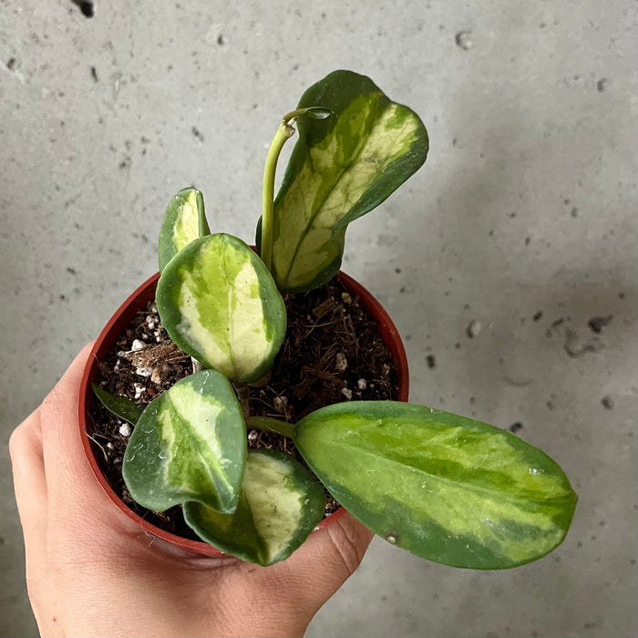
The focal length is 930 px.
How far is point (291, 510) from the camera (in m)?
0.224
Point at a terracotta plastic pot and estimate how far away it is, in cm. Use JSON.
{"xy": [122, 324], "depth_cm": 28.4}
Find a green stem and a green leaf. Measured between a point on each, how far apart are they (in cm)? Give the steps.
Green stem: pixel (270, 182), depth ≈ 22.3 cm
Green leaf: pixel (439, 483), depth ≈ 21.7 cm
Difference across the image ≈ 8.1 cm
Depth difference = 22.3 − 21.7 = 0.6 cm
Straight-line distance = √(difference across the image² + depth difference²) = √(8.1² + 0.6²) = 8.1 cm
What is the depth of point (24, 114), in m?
0.374
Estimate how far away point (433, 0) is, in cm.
36.4
